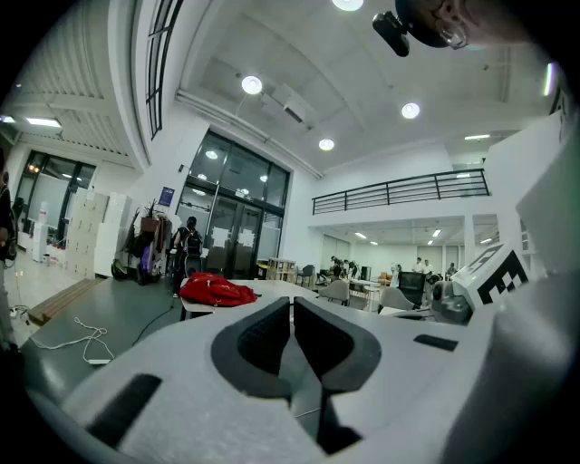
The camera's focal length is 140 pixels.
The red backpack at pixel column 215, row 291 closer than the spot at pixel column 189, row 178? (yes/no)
yes
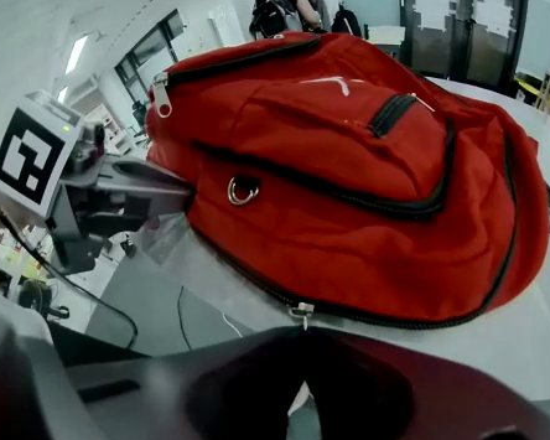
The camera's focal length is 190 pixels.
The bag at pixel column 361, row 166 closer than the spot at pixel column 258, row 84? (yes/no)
yes
